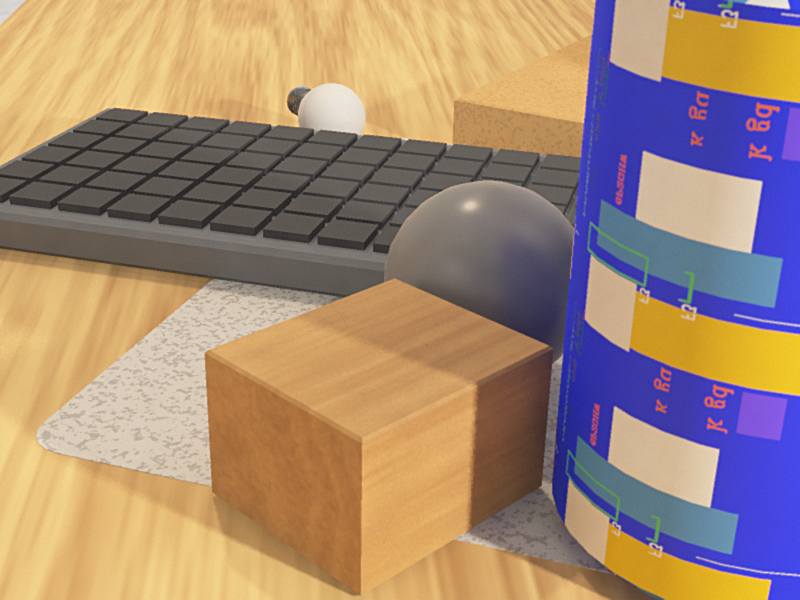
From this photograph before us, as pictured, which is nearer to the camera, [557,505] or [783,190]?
[783,190]

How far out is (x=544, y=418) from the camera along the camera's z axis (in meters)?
0.28

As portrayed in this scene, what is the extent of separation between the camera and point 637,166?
216 mm

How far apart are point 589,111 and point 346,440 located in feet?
0.27

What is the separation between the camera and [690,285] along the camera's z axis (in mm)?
214

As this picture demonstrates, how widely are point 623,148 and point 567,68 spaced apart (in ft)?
1.15

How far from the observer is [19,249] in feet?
1.34

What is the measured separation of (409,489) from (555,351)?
7.9cm

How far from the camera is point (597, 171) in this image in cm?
22.9

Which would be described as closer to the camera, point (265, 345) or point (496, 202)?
point (265, 345)

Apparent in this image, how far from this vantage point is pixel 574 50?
59.0 centimetres

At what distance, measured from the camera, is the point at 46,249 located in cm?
40.6

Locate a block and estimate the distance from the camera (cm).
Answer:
(377,427), 23.6 cm

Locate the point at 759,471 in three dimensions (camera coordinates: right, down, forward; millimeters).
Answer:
(67, 32, 221)

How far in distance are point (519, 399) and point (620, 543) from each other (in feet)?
0.13

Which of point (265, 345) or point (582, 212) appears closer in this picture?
point (582, 212)

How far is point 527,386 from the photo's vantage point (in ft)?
0.88

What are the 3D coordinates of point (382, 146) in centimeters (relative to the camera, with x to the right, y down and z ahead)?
(-0.7, -6.1, 47.3)
